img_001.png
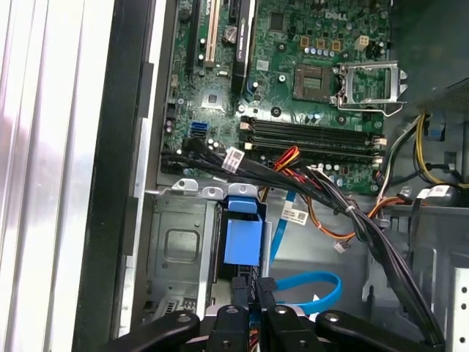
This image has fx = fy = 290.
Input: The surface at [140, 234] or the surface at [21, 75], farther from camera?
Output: The surface at [21, 75]
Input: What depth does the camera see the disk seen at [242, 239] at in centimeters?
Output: Around 17.5 centimeters
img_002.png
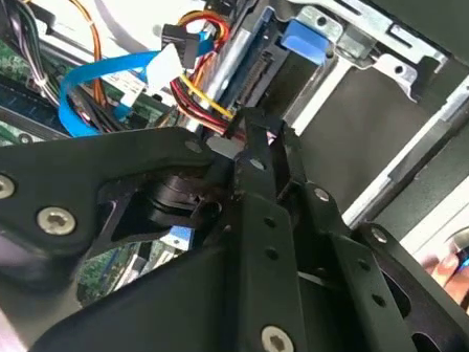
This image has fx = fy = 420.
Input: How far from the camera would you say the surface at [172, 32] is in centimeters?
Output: Around 16.2 centimeters
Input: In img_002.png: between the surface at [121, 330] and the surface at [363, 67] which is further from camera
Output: The surface at [363, 67]
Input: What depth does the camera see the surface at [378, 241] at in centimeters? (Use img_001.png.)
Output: Around 24.6 centimeters
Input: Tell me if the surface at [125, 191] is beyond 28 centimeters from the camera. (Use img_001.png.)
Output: Nope
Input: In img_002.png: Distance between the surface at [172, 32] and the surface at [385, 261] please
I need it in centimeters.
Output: Around 11.4 centimeters
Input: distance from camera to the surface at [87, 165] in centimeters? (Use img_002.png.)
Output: Around 8.5 centimeters
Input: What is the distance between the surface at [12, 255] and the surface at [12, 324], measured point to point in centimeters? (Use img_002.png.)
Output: Around 1.0 centimeters
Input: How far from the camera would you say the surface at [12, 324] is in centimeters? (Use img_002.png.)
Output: Around 6.2 centimeters
